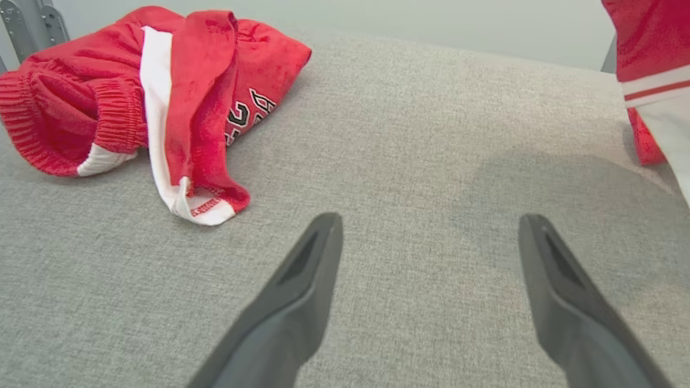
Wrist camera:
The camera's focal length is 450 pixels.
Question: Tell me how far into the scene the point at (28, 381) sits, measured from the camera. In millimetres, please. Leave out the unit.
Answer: 184

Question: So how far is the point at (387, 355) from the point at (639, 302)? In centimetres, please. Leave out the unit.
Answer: 12.6

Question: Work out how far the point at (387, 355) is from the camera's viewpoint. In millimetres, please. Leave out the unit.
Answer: 184

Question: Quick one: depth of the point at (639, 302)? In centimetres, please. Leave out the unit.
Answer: 19.5

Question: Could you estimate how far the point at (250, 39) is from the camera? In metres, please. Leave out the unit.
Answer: 0.343

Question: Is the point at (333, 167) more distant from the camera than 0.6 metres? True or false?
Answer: False.

